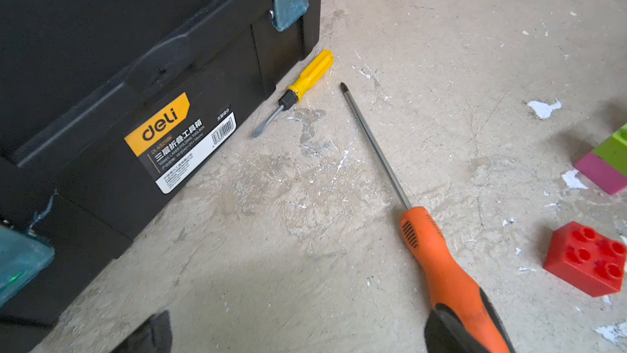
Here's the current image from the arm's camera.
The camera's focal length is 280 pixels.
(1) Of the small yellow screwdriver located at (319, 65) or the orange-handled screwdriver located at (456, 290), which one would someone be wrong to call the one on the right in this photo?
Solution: the small yellow screwdriver
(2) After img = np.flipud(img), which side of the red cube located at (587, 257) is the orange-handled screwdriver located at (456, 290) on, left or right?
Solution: left
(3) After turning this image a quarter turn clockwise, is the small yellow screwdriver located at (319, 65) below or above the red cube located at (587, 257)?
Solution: above
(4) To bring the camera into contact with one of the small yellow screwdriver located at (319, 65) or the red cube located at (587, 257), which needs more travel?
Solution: the small yellow screwdriver
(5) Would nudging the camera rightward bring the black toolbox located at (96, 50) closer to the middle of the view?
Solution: no
